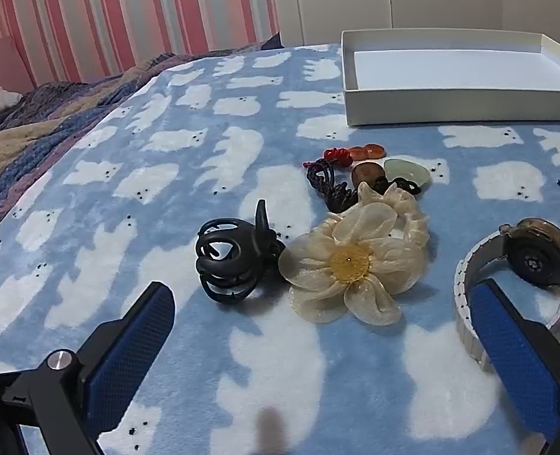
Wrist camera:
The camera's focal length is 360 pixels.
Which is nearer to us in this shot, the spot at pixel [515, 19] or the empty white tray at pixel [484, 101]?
The empty white tray at pixel [484, 101] is closer to the camera.
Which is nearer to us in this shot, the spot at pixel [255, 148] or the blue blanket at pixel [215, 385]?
The blue blanket at pixel [215, 385] is closer to the camera.
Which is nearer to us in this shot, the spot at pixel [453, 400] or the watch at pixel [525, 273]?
The spot at pixel [453, 400] is closer to the camera.
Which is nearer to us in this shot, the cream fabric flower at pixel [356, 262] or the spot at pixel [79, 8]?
The cream fabric flower at pixel [356, 262] is closer to the camera.
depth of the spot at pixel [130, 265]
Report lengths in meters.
Around 0.228 m.
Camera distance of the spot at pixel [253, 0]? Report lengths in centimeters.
The depth is 159.4 cm.
